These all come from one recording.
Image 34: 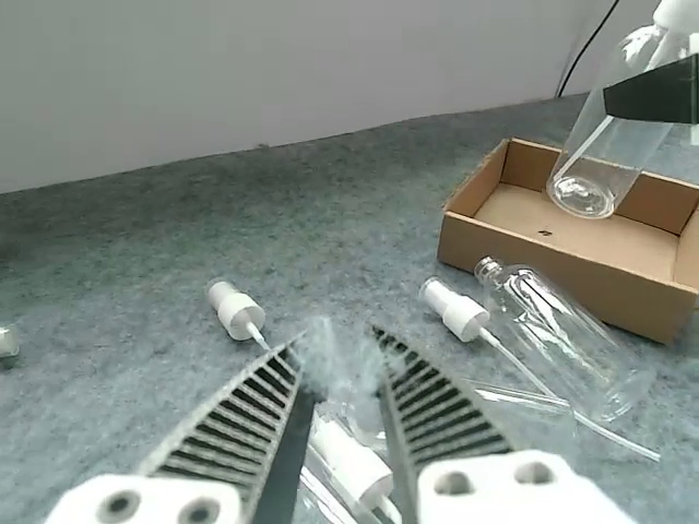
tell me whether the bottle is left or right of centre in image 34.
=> right
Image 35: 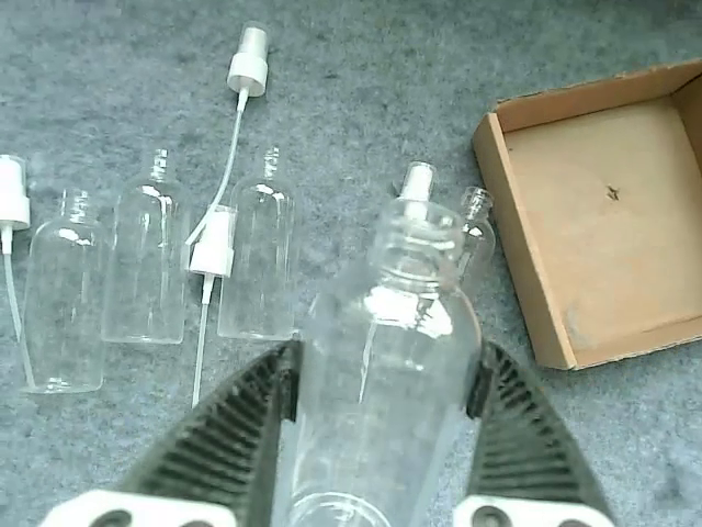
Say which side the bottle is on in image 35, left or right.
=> left
